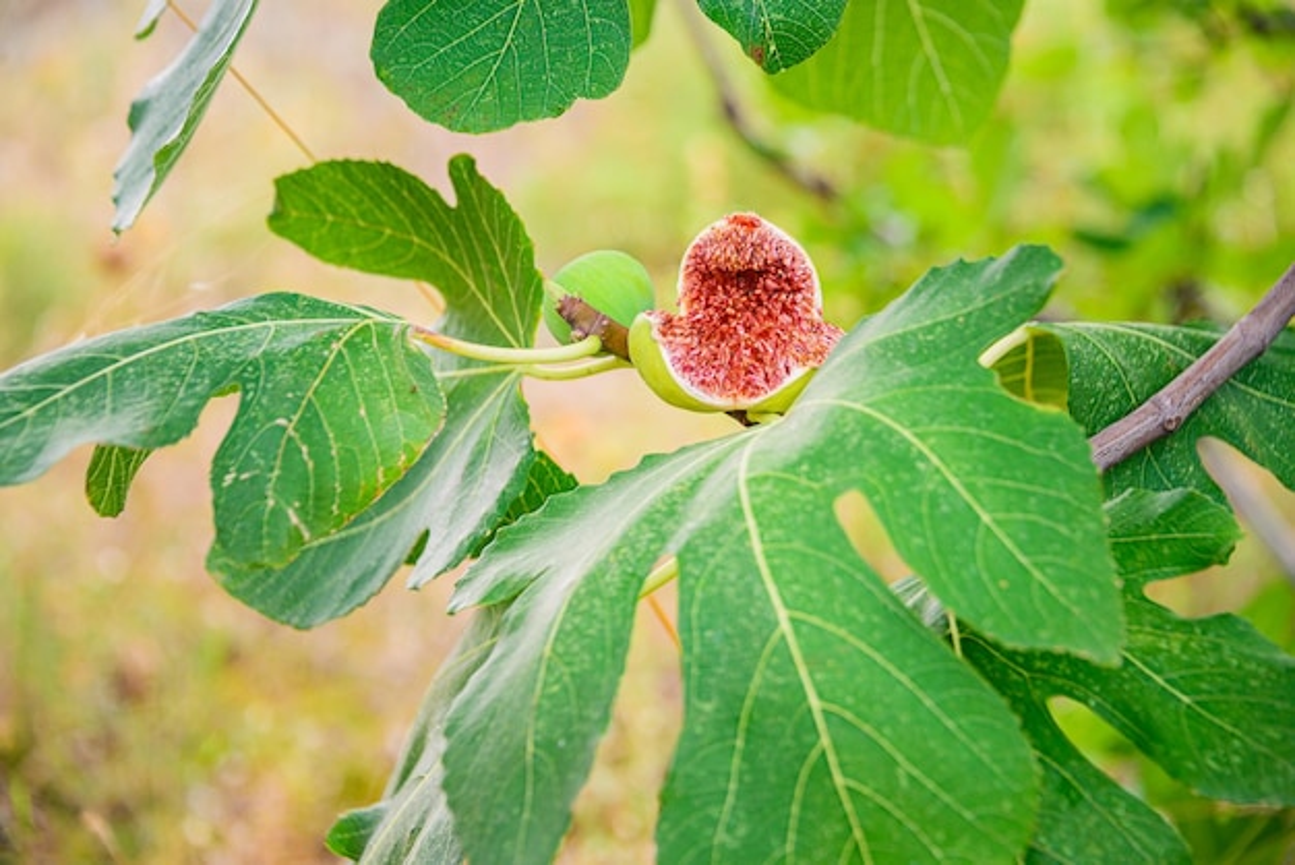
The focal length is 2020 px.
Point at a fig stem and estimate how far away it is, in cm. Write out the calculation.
Pixel: (509, 352)
Endpoints: (414, 338), (600, 350)
Size in pixels = √((600 − 414)² + (350 − 338)²) = 186 px
True size ≈ 4.6 cm
Distance from the camera = focal length × true size ÷ size in pixels = 2020 × 4.6 ÷ 186 = 50.0 cm
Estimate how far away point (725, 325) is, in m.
0.528
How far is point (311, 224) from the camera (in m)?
0.545
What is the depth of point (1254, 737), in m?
0.421
